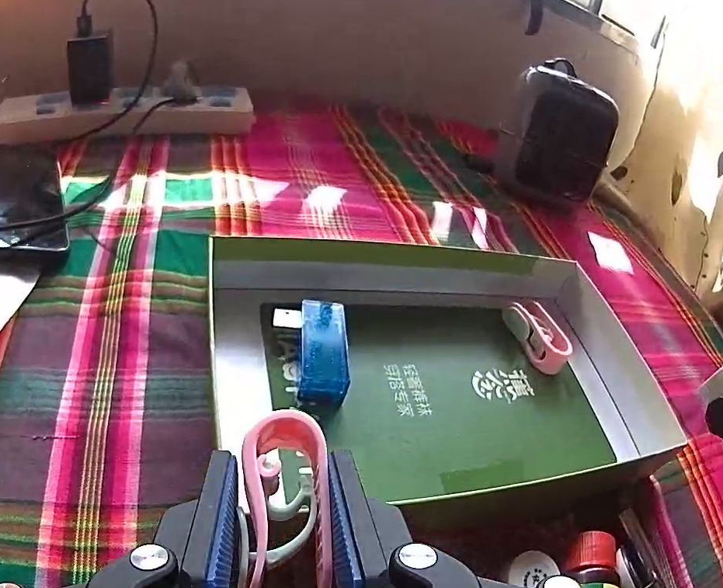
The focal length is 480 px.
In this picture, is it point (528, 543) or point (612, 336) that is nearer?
point (528, 543)

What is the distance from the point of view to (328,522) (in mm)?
100

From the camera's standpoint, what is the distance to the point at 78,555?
132 mm

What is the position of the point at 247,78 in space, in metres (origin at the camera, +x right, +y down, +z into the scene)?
(-0.122, -0.253, 0.507)

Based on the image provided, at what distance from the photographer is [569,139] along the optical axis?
0.420 m

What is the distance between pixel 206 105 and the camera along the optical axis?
400mm

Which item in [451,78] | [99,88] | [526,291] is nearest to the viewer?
[526,291]

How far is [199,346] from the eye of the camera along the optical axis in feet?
0.724

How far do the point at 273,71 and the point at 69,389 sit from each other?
17.63 inches

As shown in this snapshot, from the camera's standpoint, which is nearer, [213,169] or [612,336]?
[612,336]

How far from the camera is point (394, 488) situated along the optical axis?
0.190 meters

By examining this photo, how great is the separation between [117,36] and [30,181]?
0.268m

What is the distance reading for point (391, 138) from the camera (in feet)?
1.629

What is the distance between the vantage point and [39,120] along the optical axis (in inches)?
13.20

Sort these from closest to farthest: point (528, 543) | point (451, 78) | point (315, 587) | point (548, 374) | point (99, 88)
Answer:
point (315, 587)
point (528, 543)
point (548, 374)
point (99, 88)
point (451, 78)

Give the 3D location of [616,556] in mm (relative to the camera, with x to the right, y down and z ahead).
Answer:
(118, 108, 166)

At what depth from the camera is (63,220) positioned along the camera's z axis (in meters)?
0.254

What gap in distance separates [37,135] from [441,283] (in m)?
0.362

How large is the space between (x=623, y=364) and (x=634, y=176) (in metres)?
0.508

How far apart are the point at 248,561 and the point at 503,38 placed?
62.2 centimetres

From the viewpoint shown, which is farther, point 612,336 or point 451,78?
point 451,78

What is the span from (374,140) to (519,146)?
0.484 ft

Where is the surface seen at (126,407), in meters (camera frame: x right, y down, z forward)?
(-0.101, 0.049, 0.185)
